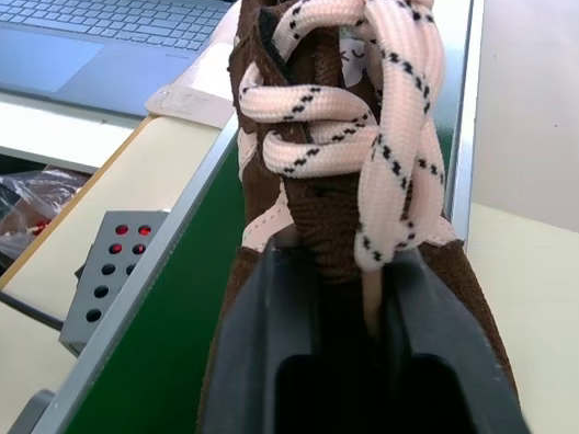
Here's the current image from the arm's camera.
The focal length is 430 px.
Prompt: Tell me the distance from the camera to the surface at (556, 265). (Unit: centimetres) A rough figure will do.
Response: 21 cm

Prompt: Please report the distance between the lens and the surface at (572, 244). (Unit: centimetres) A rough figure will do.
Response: 22 cm

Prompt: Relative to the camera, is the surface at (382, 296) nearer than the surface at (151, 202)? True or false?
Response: true

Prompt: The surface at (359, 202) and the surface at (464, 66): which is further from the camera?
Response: the surface at (464, 66)

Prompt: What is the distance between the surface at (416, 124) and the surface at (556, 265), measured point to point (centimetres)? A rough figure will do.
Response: 19 cm

